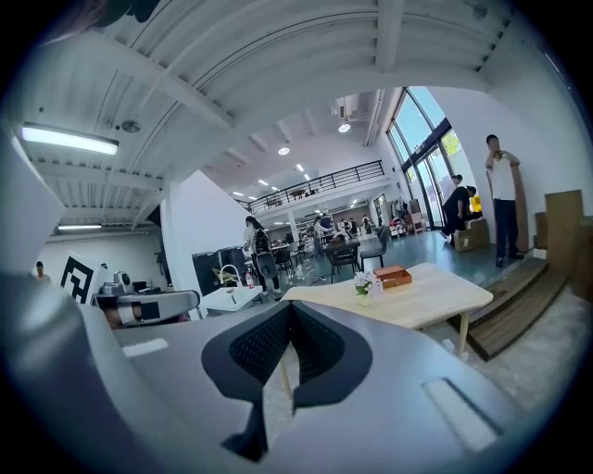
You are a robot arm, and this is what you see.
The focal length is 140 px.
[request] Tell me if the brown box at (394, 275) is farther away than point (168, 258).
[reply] No.
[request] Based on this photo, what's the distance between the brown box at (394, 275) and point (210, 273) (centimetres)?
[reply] 288.5 centimetres.
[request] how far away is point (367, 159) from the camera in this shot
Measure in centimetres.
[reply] 592.8 centimetres.
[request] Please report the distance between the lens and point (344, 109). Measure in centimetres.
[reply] 356.7 centimetres.
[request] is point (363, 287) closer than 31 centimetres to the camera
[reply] No.
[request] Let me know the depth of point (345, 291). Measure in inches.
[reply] 41.4 inches.
